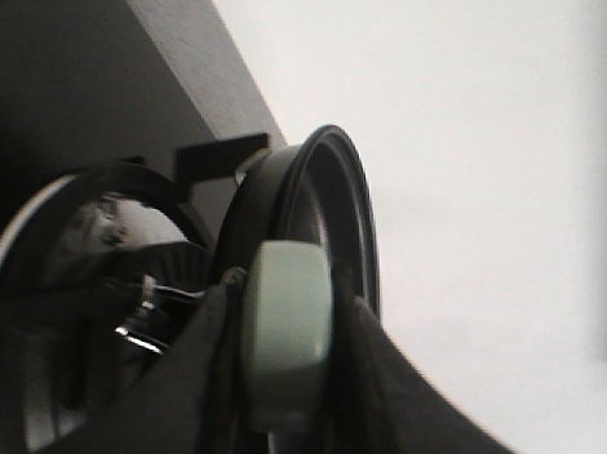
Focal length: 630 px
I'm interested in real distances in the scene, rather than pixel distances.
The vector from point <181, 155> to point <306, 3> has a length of 6.9 inches.
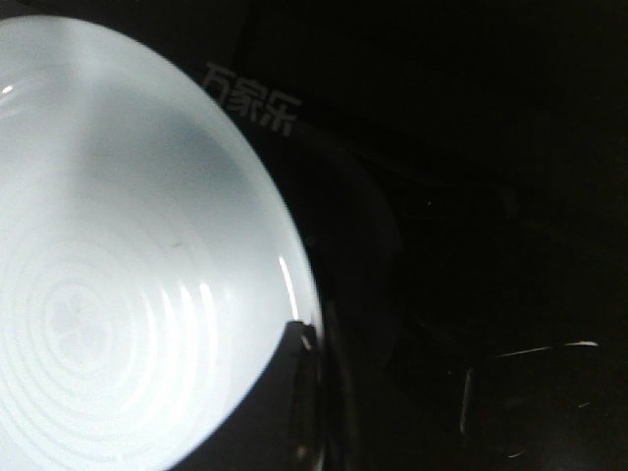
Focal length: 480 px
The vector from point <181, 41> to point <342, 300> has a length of 4.9 inches.
